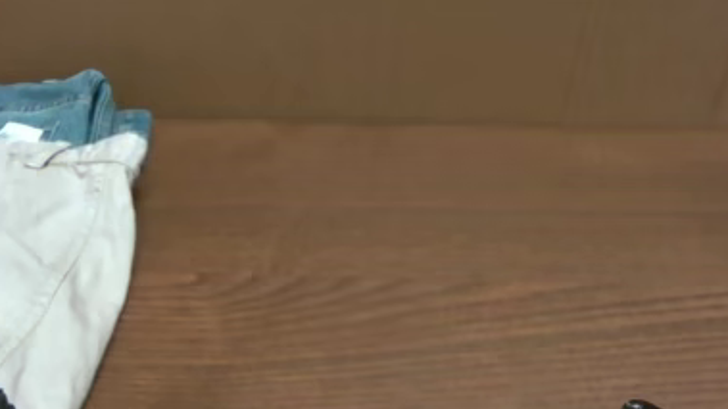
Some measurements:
Input: Point <523, 171> farther than point <600, 258> by? Measure in metres. Format: JSON
Output: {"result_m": 0.105}
Input: Checking: how far is point <694, 344> from my camera right now? Measure in metres. Format: JSON
Output: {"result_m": 0.371}
Input: Is it the case that point <542, 248> lies farther from the camera than point <682, 371>? Format: JSON
Output: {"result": true}
Input: how far away is point <12, 290> from the camera in this shot
Measure in metres. Format: JSON
Output: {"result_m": 0.333}
